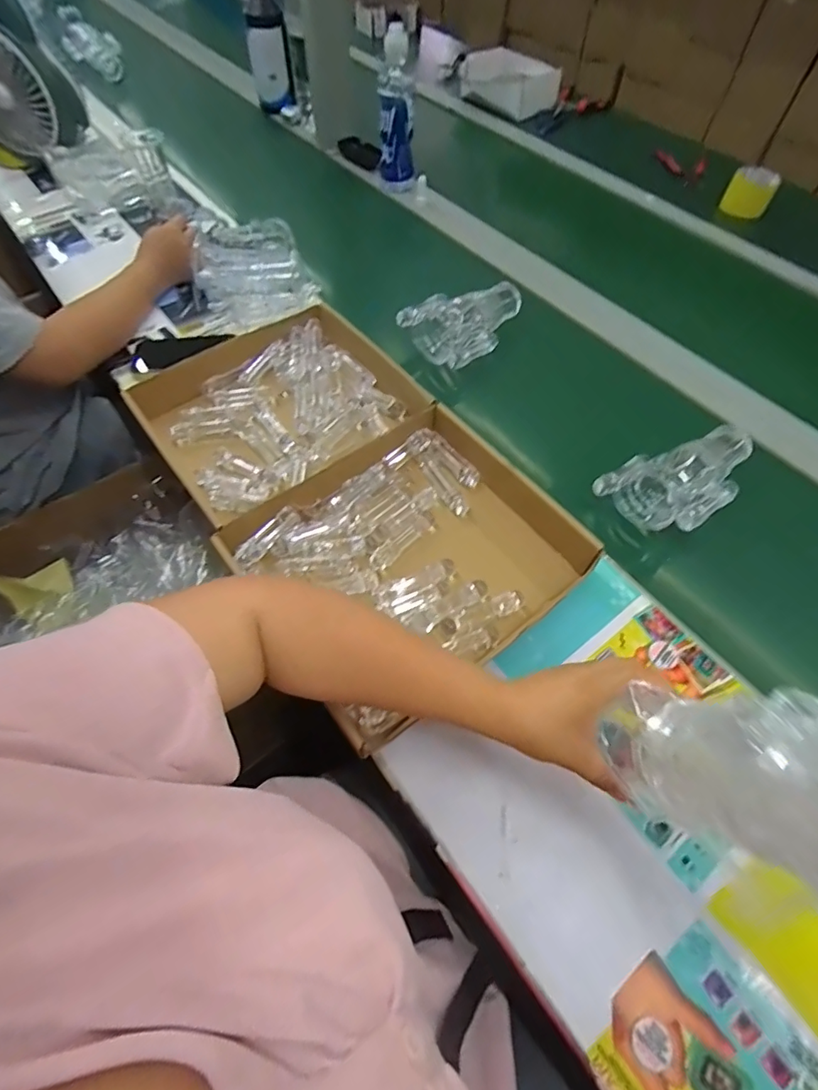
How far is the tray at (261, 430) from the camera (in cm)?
66.2
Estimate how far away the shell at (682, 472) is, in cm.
59.9
